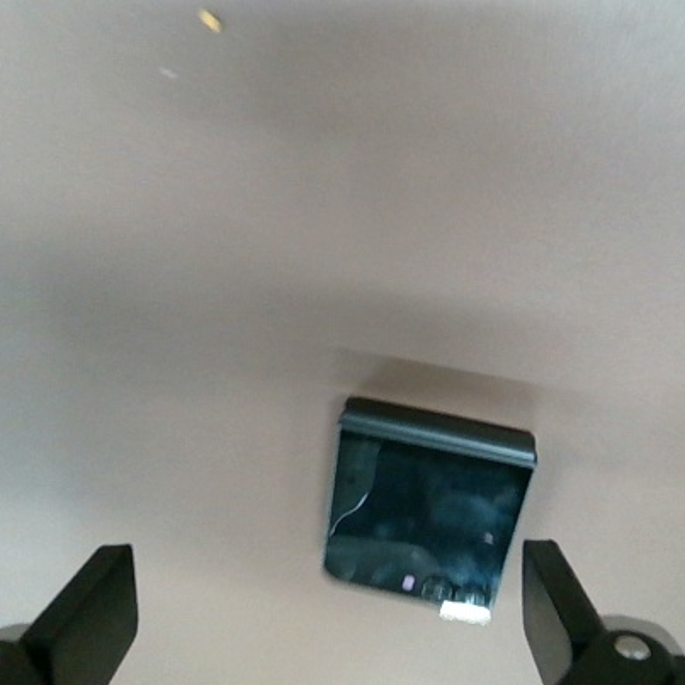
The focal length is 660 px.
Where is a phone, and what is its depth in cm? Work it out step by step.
Pixel: (427, 515)
Endpoints: (332, 491), (514, 530)
Apparent size = √((514 - 332)² + (530 - 491)²) = 186 px
Physical size ≈ 7.0 cm
Distance = focal length × physical size / apparent size = 660 × 7.0 / 186 = 24.8 cm
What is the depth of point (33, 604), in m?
0.339
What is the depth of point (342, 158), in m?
0.214
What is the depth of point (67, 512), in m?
0.306
